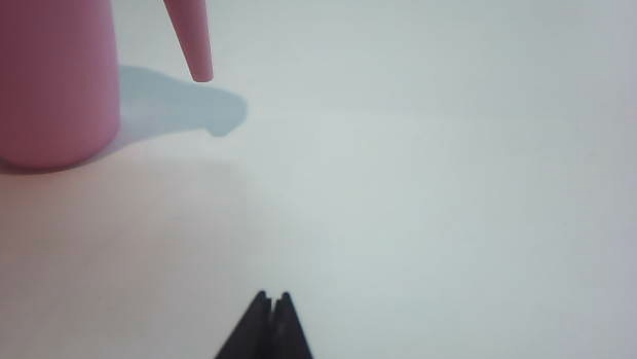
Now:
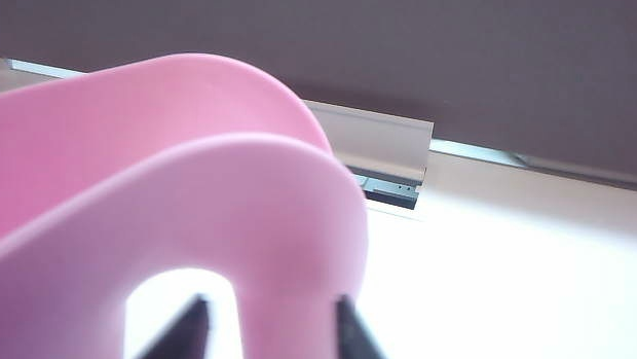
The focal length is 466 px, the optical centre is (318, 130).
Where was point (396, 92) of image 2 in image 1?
out of view
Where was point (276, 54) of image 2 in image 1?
out of view
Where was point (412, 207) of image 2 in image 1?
out of view
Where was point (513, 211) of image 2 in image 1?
out of view
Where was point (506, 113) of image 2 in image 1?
out of view
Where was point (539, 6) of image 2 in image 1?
out of view
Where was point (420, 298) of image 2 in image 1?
out of view
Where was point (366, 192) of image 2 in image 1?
out of view
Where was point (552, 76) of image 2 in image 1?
out of view
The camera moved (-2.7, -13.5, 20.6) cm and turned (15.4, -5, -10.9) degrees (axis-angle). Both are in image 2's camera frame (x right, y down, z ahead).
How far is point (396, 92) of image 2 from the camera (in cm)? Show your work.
Same point in image 1: out of view, so can't triangulate
Depth by eye ~ 55.4 cm
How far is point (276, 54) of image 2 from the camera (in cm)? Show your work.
Same point in image 1: out of view, so can't triangulate
Depth by eye ~ 58.3 cm
